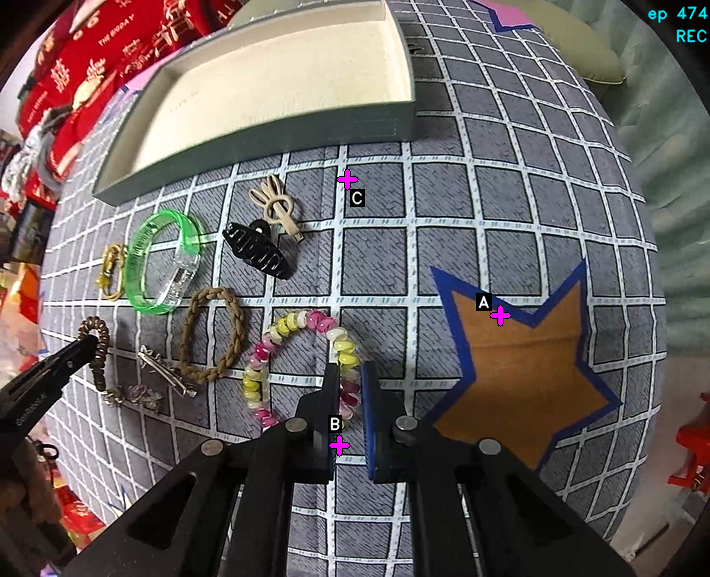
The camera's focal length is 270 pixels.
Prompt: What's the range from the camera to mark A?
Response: 12.9 cm

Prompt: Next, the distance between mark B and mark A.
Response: 11.1 cm

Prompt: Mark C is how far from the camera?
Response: 15.0 cm

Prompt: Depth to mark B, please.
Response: 13.3 cm

